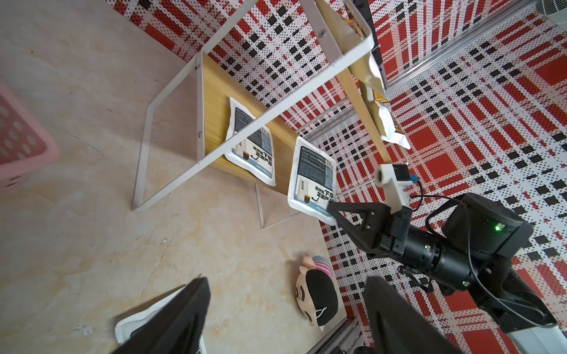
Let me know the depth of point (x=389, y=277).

27.8 in

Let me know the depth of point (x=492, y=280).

9.8 in

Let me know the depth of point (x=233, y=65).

25.4 in

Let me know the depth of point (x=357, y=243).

12.1 in

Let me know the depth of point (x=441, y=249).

10.5 in

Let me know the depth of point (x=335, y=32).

6.8 in

